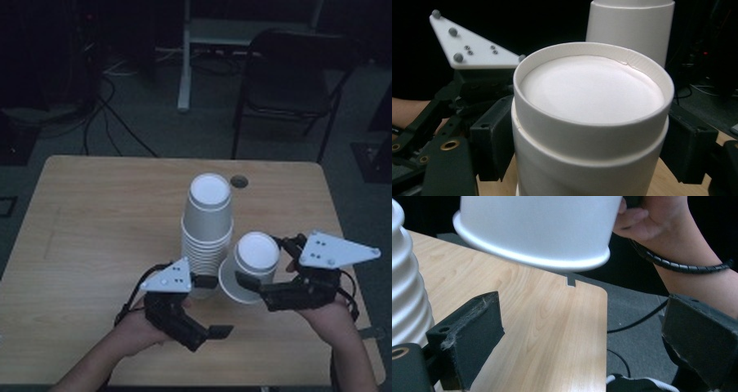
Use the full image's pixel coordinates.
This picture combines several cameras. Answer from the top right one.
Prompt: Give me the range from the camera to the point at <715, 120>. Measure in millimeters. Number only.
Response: 1389

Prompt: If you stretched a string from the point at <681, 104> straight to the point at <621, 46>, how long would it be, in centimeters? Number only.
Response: 173.6

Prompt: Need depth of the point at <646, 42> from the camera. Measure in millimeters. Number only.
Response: 138

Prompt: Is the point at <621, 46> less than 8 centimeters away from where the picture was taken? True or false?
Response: False.

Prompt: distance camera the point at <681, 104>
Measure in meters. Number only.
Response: 1.563

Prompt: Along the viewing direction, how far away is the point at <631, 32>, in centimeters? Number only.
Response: 13.5

